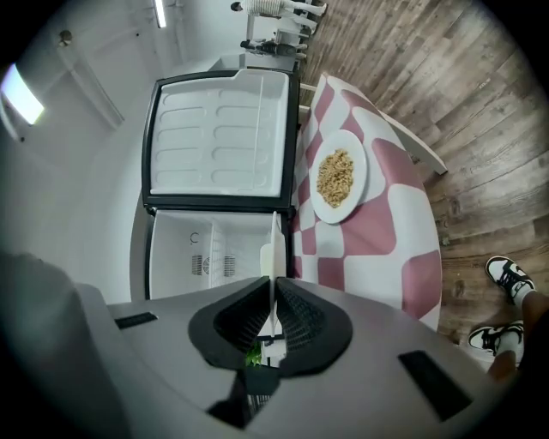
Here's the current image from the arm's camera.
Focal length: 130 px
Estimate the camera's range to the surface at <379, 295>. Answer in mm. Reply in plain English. The surface at <379, 295> has a depth from the camera of 106 millimetres.
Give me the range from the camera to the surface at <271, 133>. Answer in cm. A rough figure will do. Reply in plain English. In camera coordinates, the surface at <271, 133> has a depth of 32 centimetres.
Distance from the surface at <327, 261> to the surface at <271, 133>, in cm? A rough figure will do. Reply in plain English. The surface at <327, 261> lies at a distance from the surface at <271, 133> of about 34 centimetres.
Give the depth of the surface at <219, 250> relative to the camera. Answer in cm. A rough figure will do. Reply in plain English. Along the camera's viewing axis, the surface at <219, 250> is 47 centimetres out.
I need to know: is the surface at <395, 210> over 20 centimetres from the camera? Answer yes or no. no
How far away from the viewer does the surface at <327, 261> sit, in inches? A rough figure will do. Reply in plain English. The camera is separated from the surface at <327, 261> by 9 inches.
